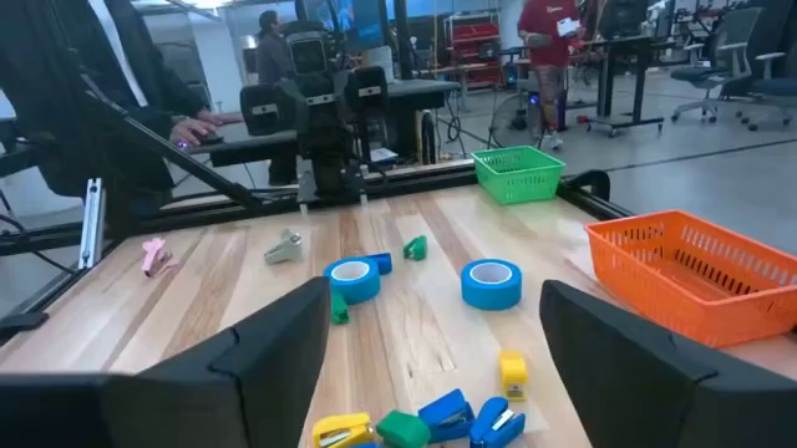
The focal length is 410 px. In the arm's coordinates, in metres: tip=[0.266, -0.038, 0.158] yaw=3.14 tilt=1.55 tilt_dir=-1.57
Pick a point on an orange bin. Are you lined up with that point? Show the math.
Orange bin: at (704, 280)
Going straight down, the gripper lands: below the image
Error right in the image ≈ 0.274 m
Error up in the image ≈ 0.252 m
Image right, in the arm's axes = (cos(yaw), sin(yaw)) = (cos(3.14), sin(3.14)) = (-1.000, 0.002)
Image up, in the arm's axes = (-sin(yaw), cos(yaw)) = (-0.002, -1.000)
Move = error right · image right + error up · image up = 0.274 · (-1.000, 0.002) + 0.252 · (-0.002, -1.000) = (-0.275, -0.251) m
New position = tip + move = (0.266, -0.038) + (-0.275, -0.251) = (-0.009, -0.289) m
Distance to move = √((-0.275)² + (-0.251)²) = 0.372 m
Lined up (within 0.02 m)? 0.372 ≥ 0.02, so no
